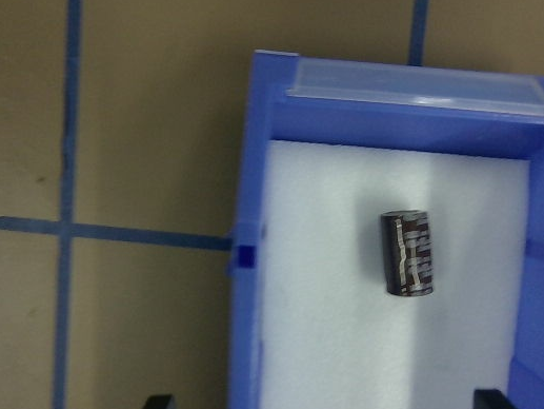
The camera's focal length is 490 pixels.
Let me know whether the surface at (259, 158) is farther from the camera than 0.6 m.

No

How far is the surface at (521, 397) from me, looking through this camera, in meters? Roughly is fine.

Around 0.31 m

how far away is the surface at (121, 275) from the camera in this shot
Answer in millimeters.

Around 335 mm

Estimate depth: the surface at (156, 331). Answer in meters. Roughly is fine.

Around 0.34 m

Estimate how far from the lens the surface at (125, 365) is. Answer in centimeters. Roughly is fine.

Around 34 cm

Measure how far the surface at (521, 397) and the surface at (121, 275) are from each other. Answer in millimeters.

Around 282 mm

